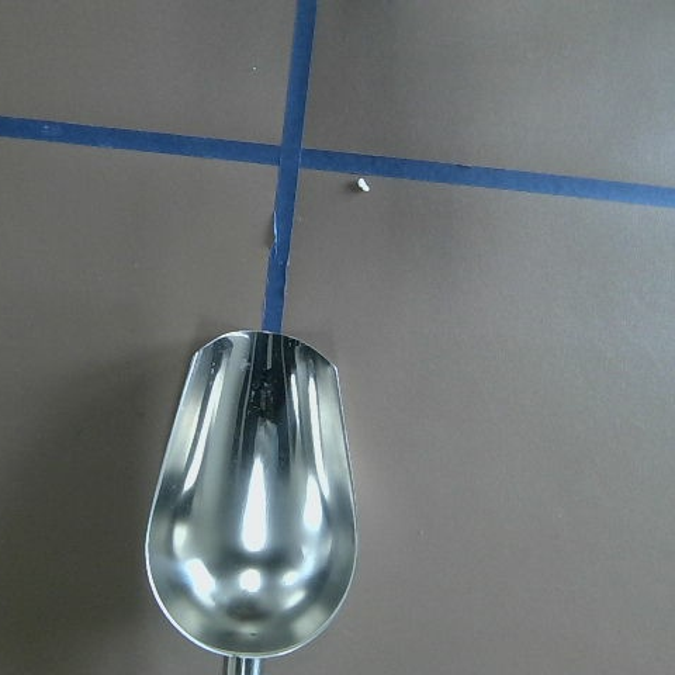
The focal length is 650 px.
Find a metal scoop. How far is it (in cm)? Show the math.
Position in the image: (251, 537)
Endpoints: (156, 489), (355, 518)
Size in the image = √((355 − 156)² + (518 − 489)²) = 201 px
True size ≈ 9.8 cm
Depth = focal length × true size ÷ size in the image = 650 × 9.8 ÷ 201 = 31.7 cm
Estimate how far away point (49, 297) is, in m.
0.329
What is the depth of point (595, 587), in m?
0.342
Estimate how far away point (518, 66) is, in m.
0.327
